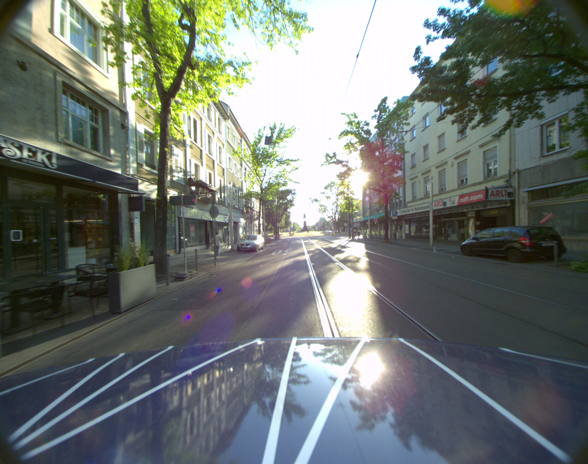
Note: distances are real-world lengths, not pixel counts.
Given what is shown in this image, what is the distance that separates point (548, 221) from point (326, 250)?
44.7 feet

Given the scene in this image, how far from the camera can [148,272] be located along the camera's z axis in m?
4.87

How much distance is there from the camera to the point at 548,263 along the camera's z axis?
30.1 feet

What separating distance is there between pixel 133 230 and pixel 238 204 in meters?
19.6

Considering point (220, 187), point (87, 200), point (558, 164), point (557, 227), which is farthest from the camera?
point (220, 187)

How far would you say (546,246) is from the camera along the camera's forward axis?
28.0 feet

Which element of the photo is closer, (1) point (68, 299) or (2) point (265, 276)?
(1) point (68, 299)

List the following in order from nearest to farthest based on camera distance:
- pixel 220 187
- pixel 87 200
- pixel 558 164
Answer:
pixel 87 200 < pixel 558 164 < pixel 220 187

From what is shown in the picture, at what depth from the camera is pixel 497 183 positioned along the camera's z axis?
14.9m

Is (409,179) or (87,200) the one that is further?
(409,179)

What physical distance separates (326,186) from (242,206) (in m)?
52.2

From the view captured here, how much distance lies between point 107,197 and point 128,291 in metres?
8.17

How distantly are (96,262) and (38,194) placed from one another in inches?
147

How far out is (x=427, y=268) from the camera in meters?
8.79

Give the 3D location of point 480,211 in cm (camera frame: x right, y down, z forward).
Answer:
(1460, -178, 1630)

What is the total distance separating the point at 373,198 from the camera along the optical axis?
41.2m

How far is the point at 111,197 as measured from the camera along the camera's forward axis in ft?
32.1

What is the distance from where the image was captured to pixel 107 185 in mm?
8270

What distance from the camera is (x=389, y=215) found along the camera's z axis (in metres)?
28.5

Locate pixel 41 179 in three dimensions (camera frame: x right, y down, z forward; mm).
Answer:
(-8745, -1887, 7118)

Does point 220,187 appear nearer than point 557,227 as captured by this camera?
No

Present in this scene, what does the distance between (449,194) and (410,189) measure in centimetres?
741

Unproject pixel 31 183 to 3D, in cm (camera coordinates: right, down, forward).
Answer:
(-875, -168, 685)
